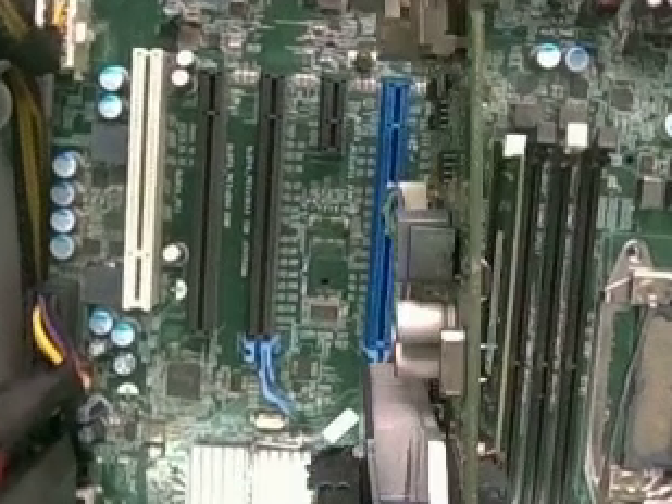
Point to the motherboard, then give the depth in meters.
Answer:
(292, 242), 0.296 meters

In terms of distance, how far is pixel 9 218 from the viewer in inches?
10.89

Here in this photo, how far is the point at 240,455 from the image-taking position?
0.985 feet

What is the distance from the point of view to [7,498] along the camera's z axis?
0.752 ft

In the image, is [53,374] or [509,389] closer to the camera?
[53,374]

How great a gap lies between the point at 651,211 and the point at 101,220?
0.622 feet

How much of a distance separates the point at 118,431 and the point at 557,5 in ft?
0.69

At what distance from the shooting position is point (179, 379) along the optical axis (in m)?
0.30

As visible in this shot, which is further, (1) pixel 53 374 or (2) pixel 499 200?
(2) pixel 499 200

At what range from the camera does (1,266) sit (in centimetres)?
27.3

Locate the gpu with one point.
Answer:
(399, 418)

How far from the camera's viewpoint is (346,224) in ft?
0.97

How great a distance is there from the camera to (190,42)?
0.944 feet

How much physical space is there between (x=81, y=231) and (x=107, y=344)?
0.130 ft

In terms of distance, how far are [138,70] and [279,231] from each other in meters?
0.07

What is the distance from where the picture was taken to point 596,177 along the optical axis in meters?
0.29

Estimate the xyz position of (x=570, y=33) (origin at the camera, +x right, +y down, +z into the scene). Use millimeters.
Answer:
(80, -75, 288)

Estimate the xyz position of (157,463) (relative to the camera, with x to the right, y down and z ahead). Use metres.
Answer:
(-0.063, 0.075, 0.305)
